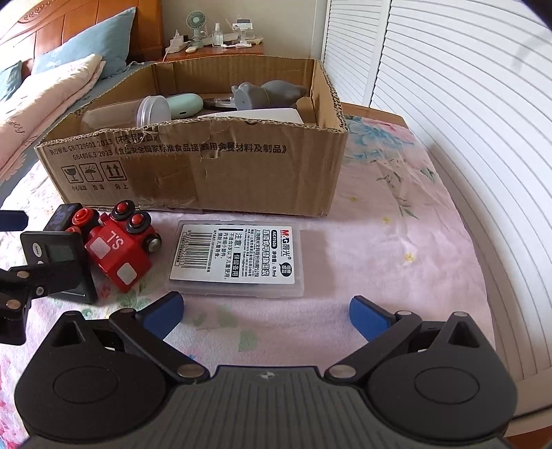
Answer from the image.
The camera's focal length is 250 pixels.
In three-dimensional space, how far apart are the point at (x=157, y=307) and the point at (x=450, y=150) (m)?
It's about 0.475 meters.

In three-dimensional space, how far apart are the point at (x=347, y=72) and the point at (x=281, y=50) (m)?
It's about 0.552 meters.

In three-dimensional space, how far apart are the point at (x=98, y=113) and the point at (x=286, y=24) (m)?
It's about 1.348 meters.

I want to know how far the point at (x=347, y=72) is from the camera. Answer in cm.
That's 84.3 centimeters.

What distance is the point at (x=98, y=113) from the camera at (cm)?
Somewhere near 19.5 centimeters.

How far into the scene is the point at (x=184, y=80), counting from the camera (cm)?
That's 32.2 centimeters.

